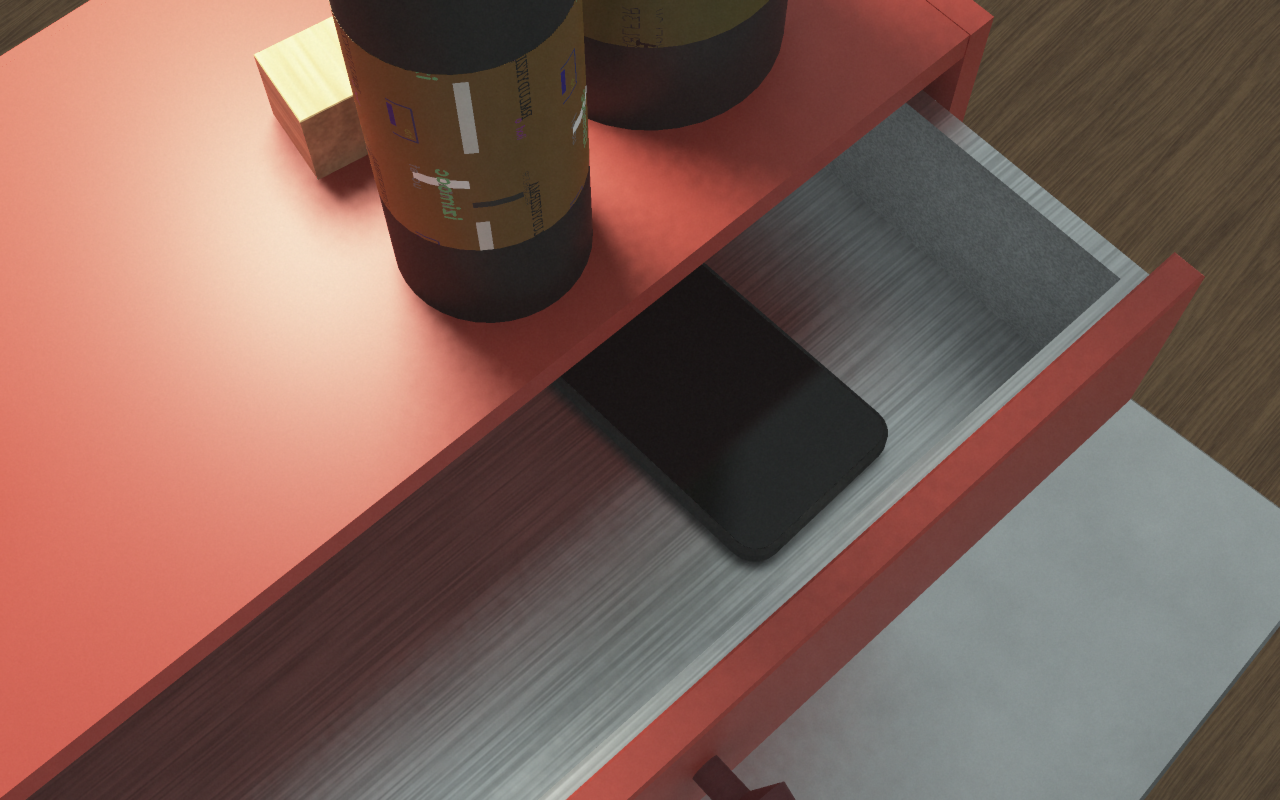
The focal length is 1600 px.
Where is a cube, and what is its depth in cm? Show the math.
Position in the image: (314, 97)
Edges: (293, 35), (337, 169)
Apparent span = sqrt((337 - 293)**2 + (169 - 35)**2) = 141 px
True span ~ 4.1 cm
Depth = focal length * true span / apparent span = 1600 * 4.1 / 141 = 46.5 cm
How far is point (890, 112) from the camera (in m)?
0.51
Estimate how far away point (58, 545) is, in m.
0.44
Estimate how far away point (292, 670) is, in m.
0.52
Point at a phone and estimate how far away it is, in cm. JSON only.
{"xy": [727, 414], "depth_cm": 55.3}
